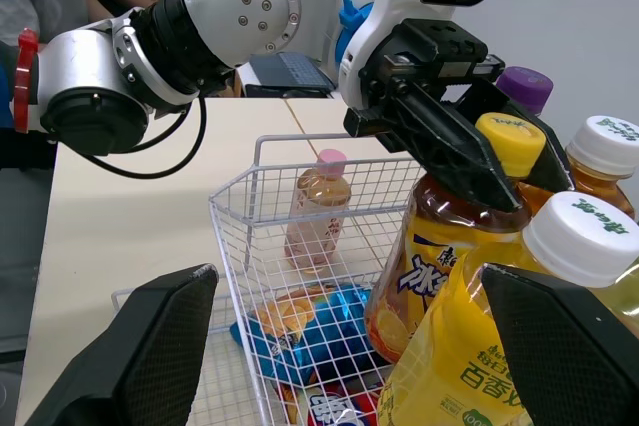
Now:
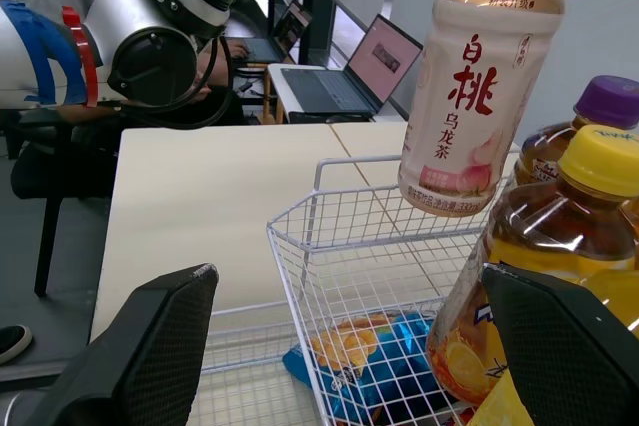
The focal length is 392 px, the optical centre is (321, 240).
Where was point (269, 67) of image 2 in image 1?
hidden
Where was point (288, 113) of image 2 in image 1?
[245, 86]
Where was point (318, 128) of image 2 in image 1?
[273, 103]
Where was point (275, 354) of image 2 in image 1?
[222, 325]
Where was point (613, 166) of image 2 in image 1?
[502, 150]
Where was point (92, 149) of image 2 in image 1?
hidden
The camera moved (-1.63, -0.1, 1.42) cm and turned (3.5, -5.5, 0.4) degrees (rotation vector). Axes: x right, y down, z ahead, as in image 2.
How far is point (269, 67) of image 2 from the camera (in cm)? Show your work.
In image 1: hidden, so can't triangulate
Estimated depth ≈ 130.8 cm
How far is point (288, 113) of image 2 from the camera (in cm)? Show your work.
In image 1: (245, 86)
Lens distortion: small
With the camera's turn undone = (245, 86) rotated by (-3.5, 5.5, -0.4) degrees = (284, 115)
Disparity in x = 284 - 288 = -4 px, too small to triangulate
Estimated depth ≈ 108.7 cm
